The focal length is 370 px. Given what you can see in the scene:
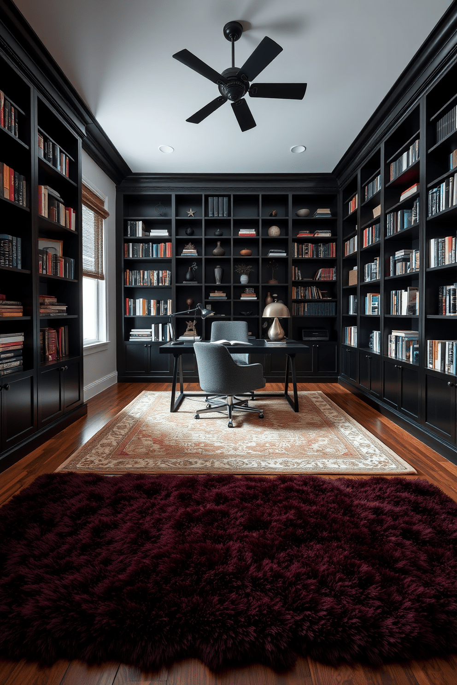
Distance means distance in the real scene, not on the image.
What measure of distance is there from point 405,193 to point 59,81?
3181 mm

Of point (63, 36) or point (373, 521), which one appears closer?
point (373, 521)

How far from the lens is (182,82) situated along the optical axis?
10.4 feet

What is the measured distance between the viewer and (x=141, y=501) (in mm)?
1871

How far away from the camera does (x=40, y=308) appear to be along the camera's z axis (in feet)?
9.95

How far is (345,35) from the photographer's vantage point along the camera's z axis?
2.64 meters

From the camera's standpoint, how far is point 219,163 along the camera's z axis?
4.97m

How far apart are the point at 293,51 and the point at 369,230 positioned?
2152mm

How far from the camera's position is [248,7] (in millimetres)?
2400

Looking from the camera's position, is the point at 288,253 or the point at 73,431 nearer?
the point at 73,431

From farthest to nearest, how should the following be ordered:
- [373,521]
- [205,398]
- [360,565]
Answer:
[205,398] → [373,521] → [360,565]

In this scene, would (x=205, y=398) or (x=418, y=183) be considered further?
(x=205, y=398)

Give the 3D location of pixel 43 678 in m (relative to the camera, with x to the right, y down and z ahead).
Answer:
(-0.52, 0.94, 1.02)

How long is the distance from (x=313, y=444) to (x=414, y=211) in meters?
2.22

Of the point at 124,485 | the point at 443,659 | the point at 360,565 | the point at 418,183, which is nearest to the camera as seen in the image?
the point at 443,659

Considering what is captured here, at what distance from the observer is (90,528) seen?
1.62 m

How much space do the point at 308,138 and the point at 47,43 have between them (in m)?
2.74

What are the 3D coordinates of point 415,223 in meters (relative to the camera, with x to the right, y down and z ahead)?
(1.61, -1.02, 3.16)

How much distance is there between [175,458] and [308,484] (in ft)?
3.01

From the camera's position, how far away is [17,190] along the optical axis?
8.63 feet

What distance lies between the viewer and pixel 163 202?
580cm

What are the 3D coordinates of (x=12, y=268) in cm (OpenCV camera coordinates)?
(-148, -51, 252)

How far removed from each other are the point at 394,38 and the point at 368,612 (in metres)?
3.49
